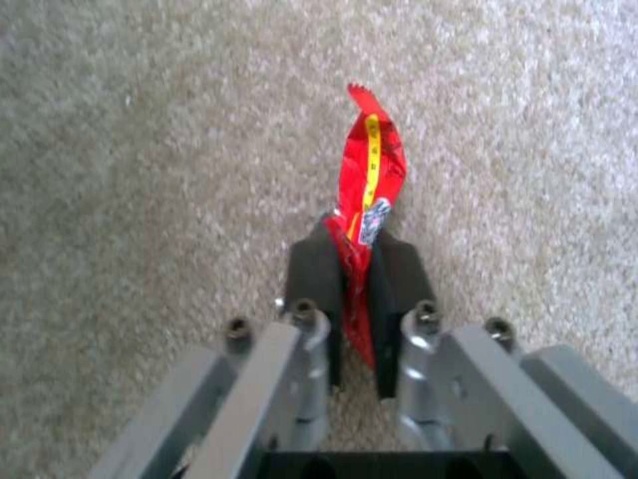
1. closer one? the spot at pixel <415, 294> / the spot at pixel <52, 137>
spot at pixel <415, 294>
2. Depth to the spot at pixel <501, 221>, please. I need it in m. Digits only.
0.143
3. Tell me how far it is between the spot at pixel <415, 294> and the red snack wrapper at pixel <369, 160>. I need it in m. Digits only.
0.037
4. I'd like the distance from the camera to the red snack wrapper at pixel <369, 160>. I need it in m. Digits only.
0.110
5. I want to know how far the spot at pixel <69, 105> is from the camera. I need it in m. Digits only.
0.118
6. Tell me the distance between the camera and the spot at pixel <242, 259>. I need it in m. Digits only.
0.121
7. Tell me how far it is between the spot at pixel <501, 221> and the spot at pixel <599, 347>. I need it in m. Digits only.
0.060
